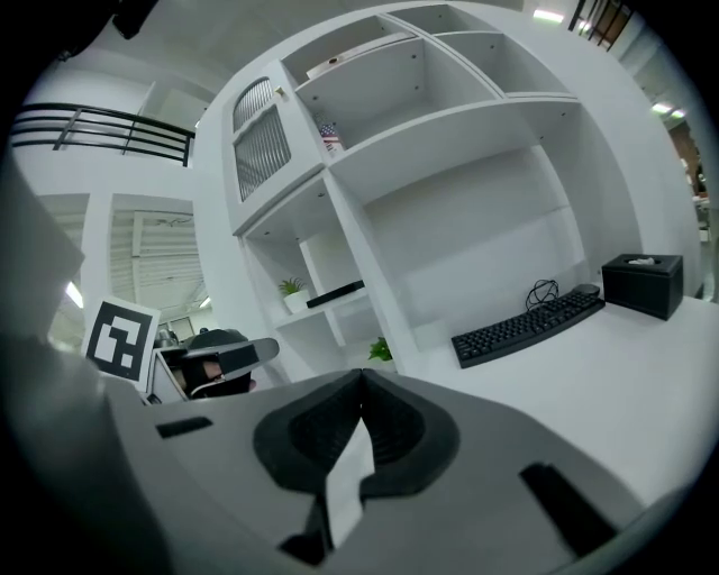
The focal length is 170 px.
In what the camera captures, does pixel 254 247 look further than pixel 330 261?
No

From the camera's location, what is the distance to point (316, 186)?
1.024 feet

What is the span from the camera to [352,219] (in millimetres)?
309

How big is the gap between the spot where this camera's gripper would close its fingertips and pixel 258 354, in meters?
0.100

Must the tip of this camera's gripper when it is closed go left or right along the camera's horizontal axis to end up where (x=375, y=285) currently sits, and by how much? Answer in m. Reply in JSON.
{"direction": "right", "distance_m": 0.029}

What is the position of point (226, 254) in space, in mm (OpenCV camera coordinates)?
(-894, -211, 917)

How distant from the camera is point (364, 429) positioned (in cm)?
26.6

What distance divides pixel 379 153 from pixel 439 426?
40.0 centimetres

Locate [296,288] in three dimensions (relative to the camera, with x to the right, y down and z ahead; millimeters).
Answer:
(-171, 3, 412)

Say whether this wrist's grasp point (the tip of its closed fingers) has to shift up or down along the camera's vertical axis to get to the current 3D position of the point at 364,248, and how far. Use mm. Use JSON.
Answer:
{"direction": "up", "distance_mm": 126}

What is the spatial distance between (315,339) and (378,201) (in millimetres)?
496

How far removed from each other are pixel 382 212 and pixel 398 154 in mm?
237

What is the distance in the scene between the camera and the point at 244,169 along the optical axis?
13.45 inches

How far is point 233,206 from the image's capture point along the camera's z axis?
1.166 ft

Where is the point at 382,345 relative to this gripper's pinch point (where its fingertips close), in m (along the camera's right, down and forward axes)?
(0.056, 0.098, 0.314)

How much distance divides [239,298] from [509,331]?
4.183 ft

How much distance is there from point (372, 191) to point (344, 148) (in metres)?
0.137

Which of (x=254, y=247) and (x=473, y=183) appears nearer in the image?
(x=254, y=247)

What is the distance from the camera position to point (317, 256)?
655mm

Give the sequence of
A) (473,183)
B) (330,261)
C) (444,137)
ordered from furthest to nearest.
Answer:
(330,261)
(473,183)
(444,137)

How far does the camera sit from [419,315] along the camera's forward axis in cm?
53.6

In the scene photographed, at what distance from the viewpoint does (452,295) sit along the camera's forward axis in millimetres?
498

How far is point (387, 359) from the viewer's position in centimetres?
40.4

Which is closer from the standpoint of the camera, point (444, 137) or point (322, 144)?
point (444, 137)

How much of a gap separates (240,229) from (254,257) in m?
0.081

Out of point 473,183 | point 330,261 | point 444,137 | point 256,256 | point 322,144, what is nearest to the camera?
point 444,137

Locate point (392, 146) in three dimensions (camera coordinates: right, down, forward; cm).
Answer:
(5.8, -28.0, 27.8)
